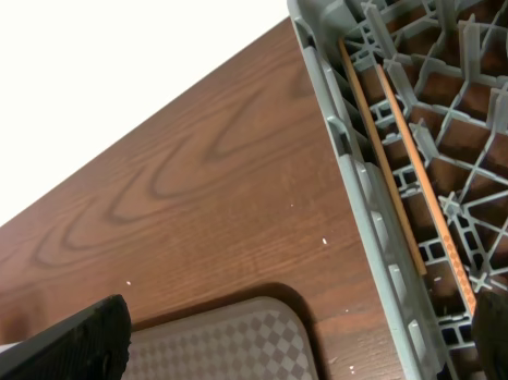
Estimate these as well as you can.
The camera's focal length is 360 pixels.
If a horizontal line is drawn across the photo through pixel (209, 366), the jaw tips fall above it.
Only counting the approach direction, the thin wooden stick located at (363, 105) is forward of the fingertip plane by 0.27m.
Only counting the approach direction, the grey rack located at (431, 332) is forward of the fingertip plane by 0.12m.
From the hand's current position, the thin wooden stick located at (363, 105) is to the right.
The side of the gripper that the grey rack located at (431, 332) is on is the right.
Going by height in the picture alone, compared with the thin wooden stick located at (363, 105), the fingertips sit lower.
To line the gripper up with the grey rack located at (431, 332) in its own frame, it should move 0.10m to the right and 0.13m down.
